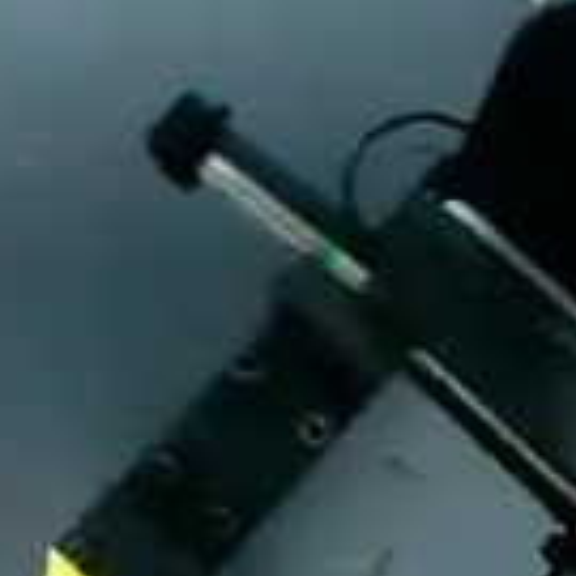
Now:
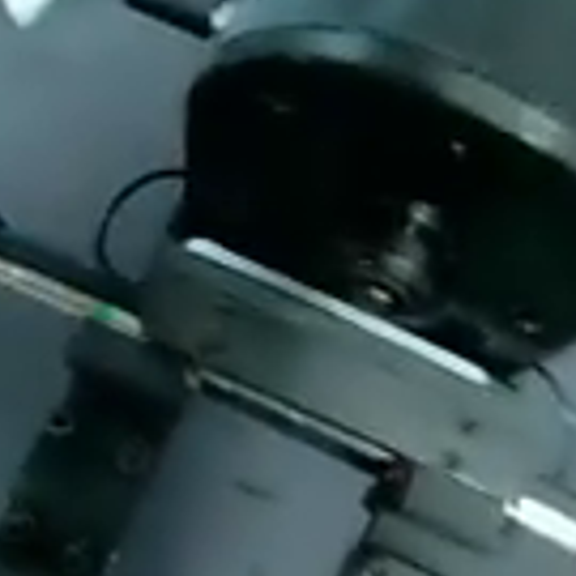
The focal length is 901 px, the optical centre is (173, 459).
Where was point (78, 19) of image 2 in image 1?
out of view
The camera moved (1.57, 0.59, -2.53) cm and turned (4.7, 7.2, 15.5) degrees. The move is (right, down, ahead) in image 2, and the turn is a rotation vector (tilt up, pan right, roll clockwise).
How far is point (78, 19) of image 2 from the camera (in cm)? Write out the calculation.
In image 1: out of view, so can't triangulate
Estimated depth ≈ 44.6 cm
